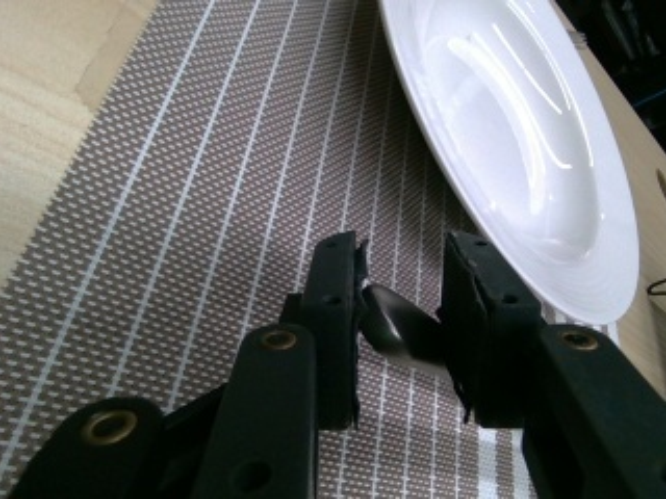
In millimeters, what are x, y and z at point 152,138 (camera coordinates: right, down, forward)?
(-46, -29, 120)

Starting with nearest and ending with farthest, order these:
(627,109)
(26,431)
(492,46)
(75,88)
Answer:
(26,431)
(75,88)
(492,46)
(627,109)

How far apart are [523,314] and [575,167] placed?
0.22 meters

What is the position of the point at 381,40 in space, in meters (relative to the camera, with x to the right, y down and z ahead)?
(0.022, -0.094, 0.202)

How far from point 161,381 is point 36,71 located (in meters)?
0.08

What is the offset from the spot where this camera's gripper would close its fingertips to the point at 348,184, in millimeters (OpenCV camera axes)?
(-12, -31, 48)

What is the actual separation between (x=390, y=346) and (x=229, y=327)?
45mm

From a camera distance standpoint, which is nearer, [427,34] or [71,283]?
[71,283]

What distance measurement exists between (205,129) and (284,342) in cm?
8.1

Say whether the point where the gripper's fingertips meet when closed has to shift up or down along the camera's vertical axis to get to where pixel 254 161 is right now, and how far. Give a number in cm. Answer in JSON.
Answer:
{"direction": "up", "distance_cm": 3.4}

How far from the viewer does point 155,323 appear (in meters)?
0.11

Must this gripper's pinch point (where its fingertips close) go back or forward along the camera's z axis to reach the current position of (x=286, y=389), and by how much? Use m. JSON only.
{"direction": "back", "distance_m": 0.052}

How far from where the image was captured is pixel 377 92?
188 millimetres

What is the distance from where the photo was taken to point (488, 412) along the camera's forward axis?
3.11 inches

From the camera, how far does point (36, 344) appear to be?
0.09 metres

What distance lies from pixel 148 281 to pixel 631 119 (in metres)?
0.56

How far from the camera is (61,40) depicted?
0.11m

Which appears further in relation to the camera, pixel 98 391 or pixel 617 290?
pixel 617 290

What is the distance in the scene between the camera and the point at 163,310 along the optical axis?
109mm

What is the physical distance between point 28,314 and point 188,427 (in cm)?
5.0

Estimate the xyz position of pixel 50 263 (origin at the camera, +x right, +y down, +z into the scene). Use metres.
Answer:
(-0.059, 0.003, 0.098)

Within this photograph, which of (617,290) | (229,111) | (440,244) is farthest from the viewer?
(617,290)

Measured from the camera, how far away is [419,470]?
0.14m

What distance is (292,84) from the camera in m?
0.16

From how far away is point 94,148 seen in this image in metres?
0.11

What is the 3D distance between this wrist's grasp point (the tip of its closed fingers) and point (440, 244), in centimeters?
7.7

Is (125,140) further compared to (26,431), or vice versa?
(125,140)
